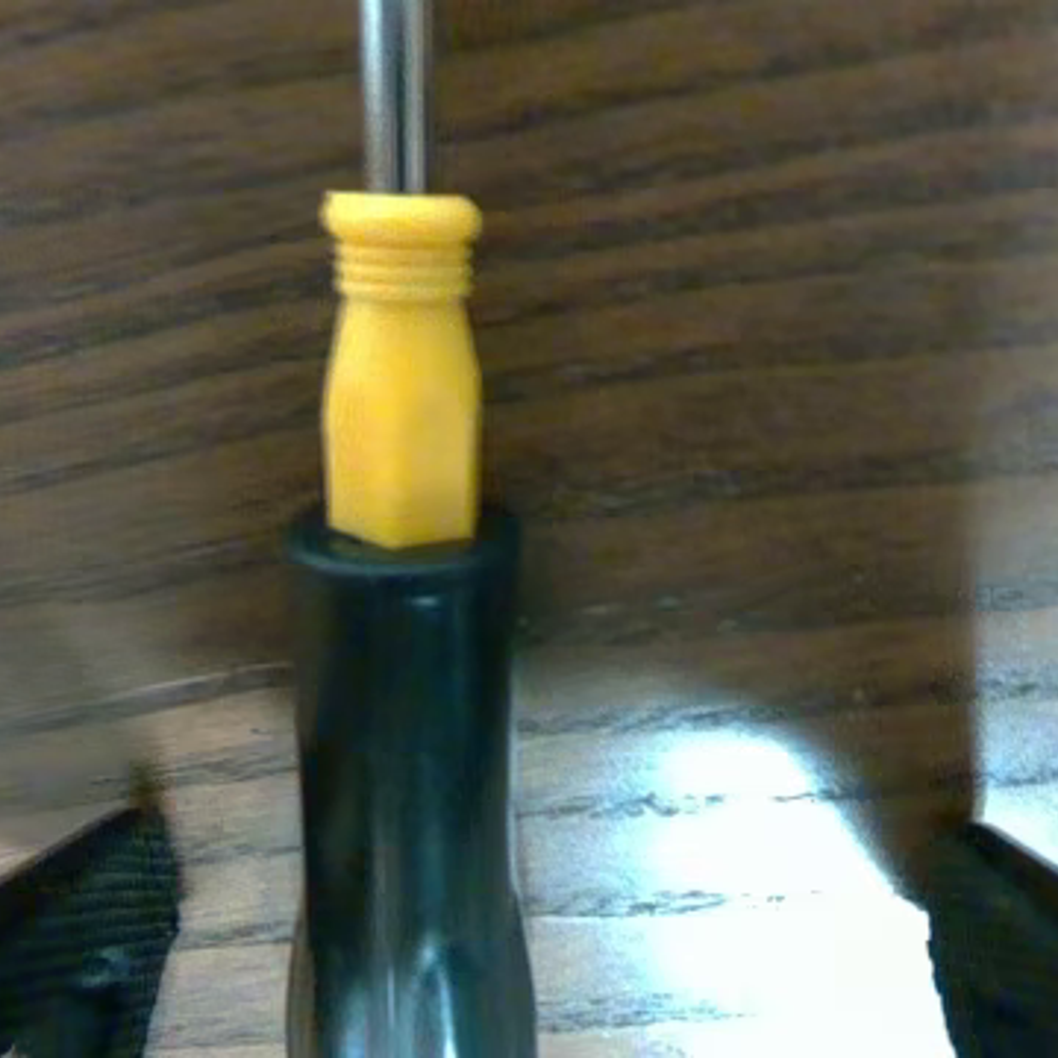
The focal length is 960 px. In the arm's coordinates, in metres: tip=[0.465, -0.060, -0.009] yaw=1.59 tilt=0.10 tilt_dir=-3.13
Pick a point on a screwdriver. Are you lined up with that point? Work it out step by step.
Screwdriver: pixel (412, 980)
Going straight down, the gripper lands at: (549, 867)
Offset right in the image: about -0.011 m
Offset up in the image: about 0.003 m
Image right, in the arm's axes = (cos(yaw), sin(yaw)) = (cos(1.59), sin(1.59)) = (-0.019, 1.000)
Image up, in the arm's axes = (-sin(yaw), cos(yaw)) = (-1.000, -0.019)
Move = offset right * image right + offset up * image up = -0.011 * (-0.019, 1.000) + 0.003 * (-1.000, -0.019) = (-0.003, -0.011) m
New position = tip + move = (0.465, -0.060) + (-0.003, -0.011) = (0.462, -0.071) m
Distance to move = sqrt((-0.003)^2 + (-0.011)^2) = 0.011 m
Lined up (within 0.02 m)? 0.011 < 0.02, so yes
